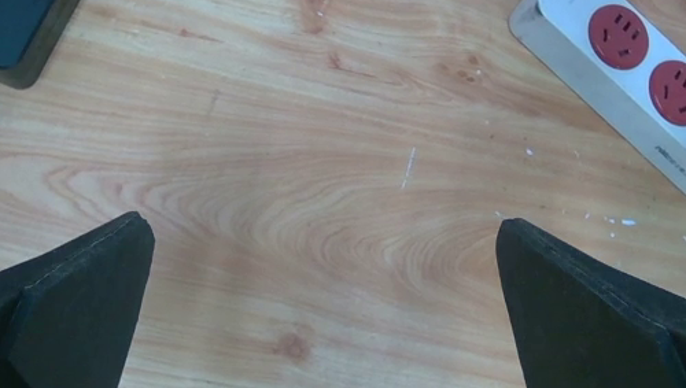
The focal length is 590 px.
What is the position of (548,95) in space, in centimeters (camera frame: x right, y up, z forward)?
(11.5, 5.6, 33.1)

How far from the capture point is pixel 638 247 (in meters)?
0.332

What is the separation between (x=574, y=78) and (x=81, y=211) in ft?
0.856

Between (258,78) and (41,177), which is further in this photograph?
(258,78)

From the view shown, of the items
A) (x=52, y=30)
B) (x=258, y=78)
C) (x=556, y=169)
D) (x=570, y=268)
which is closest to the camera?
(x=570, y=268)

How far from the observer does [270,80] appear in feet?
0.951

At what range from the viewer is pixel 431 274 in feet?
0.980

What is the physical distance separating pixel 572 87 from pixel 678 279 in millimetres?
122

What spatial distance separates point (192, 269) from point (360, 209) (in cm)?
8.4

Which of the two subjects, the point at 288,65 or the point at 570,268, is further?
the point at 288,65

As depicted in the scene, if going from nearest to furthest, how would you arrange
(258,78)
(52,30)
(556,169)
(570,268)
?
(570,268) < (52,30) < (258,78) < (556,169)

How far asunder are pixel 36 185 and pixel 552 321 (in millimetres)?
226

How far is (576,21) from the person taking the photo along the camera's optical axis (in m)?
0.307

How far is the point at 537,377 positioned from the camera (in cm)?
12.4

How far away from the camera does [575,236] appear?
1.059 feet

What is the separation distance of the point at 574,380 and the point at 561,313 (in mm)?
12

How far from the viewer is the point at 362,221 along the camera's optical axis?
293 millimetres

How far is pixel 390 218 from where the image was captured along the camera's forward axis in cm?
29.7

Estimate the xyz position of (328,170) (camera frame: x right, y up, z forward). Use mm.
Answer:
(-7, 12, 292)

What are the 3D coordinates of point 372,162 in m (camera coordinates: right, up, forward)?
(0.015, 0.016, 0.298)

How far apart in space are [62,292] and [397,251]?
20.9 cm

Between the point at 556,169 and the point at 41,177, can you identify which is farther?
the point at 556,169

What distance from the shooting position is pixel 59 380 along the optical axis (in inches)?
3.94
